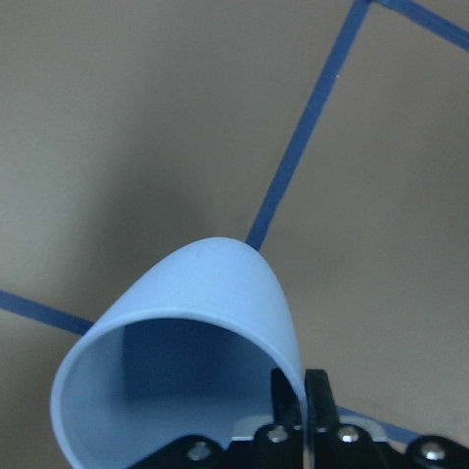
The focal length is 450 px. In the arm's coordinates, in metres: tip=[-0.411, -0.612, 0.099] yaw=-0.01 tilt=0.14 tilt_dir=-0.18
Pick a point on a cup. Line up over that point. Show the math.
Cup: at (176, 362)
Where the gripper would land: (278, 355)
Error right in the image ≈ -0.045 m
Error up in the image ≈ -0.006 m
Image right, in the arm's axes = (cos(yaw), sin(yaw)) = (cos(-0.01), sin(-0.01)) = (1.000, -0.010)
Image up, in the arm's axes = (-sin(yaw), cos(yaw)) = (0.010, 1.000)
Move = error right × image right + error up × image up = -0.045 × (1.000, -0.010) + (-0.006) × (0.010, 1.000) = (-0.045, -0.006) m
Goal = tip + move = (-0.411, -0.612) + (-0.045, -0.006) = (-0.456, -0.618) m
Distance to move = √((-0.045)² + (-0.006)²) = 0.045 m
Lined up already (within 0.02 m)? 0.045 ≥ 0.02, so no
